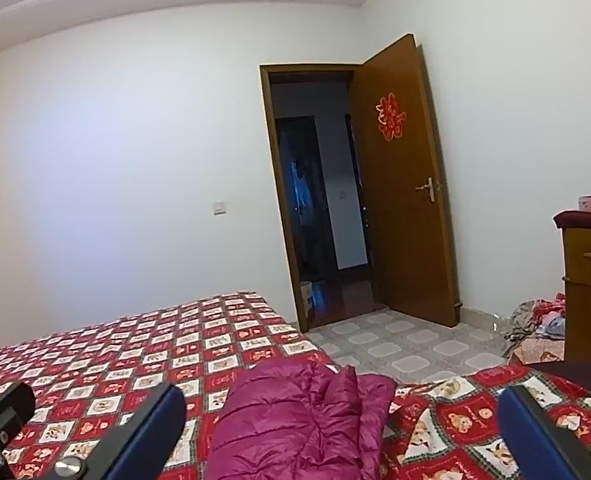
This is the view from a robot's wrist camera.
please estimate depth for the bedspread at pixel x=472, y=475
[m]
0.331
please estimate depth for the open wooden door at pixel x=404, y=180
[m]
2.647
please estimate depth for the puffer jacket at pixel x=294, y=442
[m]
0.377
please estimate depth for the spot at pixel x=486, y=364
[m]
1.731
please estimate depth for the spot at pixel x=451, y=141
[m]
2.223
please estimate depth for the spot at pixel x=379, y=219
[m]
3.050
